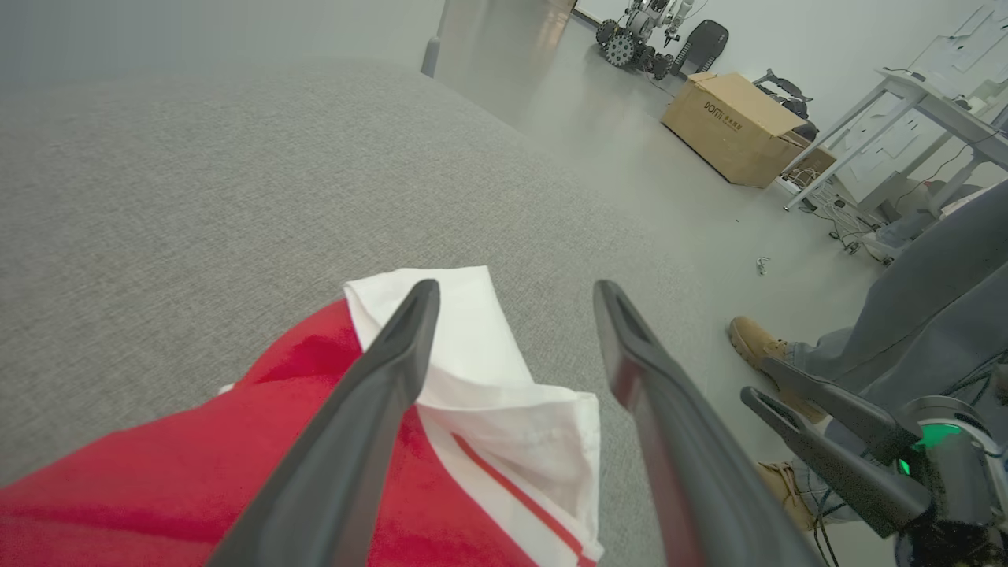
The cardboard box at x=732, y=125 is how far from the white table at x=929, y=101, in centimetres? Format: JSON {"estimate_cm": 101.5}
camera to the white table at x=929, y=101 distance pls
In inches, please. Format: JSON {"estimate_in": 71.9}
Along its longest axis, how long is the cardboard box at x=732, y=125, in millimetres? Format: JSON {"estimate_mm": 718}
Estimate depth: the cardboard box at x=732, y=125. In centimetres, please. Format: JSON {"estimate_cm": 193.5}
